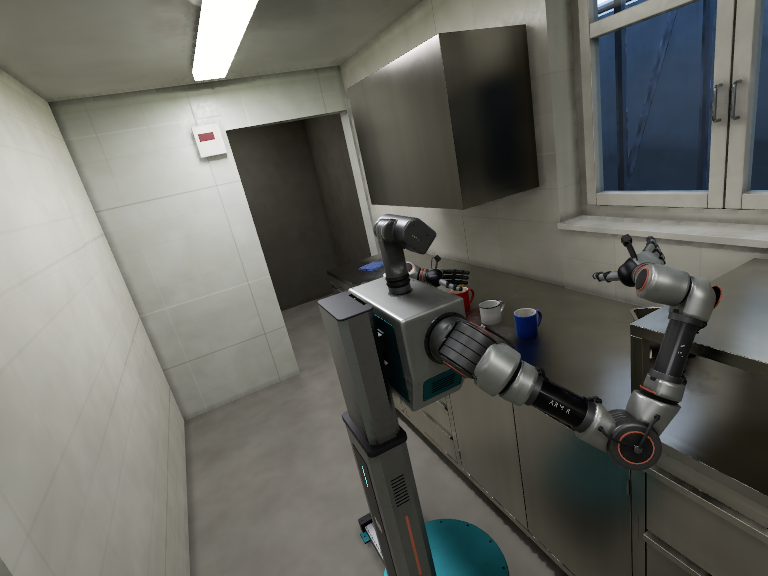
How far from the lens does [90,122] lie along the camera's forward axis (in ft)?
8.500

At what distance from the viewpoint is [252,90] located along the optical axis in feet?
9.707

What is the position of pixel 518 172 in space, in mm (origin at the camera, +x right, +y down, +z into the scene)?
(574, -493, 1764)

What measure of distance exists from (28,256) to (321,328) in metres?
3.126

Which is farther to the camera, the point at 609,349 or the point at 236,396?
the point at 236,396

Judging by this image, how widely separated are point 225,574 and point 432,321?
5.713ft

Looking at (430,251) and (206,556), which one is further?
(430,251)

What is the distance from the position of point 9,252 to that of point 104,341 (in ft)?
2.436

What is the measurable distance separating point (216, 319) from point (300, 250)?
84.65 inches

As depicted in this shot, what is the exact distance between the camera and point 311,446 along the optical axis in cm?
261.1

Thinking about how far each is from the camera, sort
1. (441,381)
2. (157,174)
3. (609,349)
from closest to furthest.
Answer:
1. (441,381)
2. (609,349)
3. (157,174)

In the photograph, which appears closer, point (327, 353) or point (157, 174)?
point (157, 174)

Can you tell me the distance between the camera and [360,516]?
2032 millimetres

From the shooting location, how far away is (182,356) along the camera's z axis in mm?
3111

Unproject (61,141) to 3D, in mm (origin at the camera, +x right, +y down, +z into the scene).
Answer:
(-1931, -877, 2473)

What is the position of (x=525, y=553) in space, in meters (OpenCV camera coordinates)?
(0.580, 1.088, 1.693)

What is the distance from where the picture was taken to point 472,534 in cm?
154.6

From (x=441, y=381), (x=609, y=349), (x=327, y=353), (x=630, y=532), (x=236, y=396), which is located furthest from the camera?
(x=327, y=353)

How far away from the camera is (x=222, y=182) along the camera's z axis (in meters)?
2.993

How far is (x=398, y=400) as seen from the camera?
2.550 metres

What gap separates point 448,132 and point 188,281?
227.1 cm

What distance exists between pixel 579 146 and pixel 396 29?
134.6cm

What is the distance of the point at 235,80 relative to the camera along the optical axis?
289.9 cm
